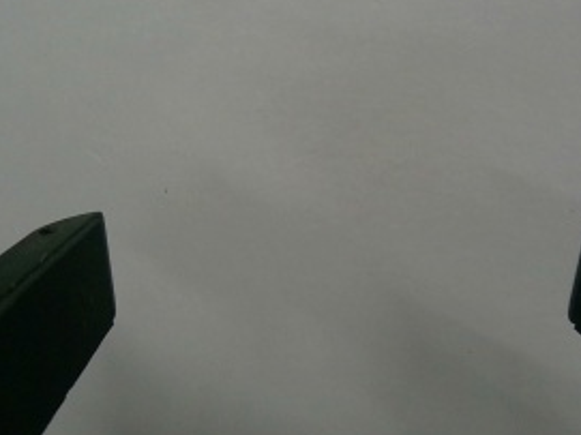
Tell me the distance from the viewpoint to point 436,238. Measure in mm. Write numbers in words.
One hundred fifty millimetres
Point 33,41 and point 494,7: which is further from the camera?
Point 33,41
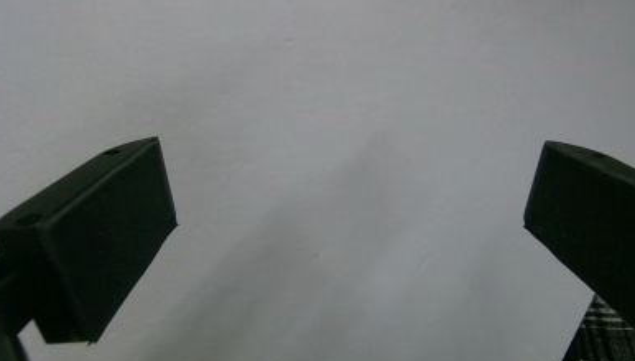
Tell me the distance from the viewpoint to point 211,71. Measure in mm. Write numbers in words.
One hundred seventy-three millimetres
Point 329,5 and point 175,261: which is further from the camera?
Point 329,5
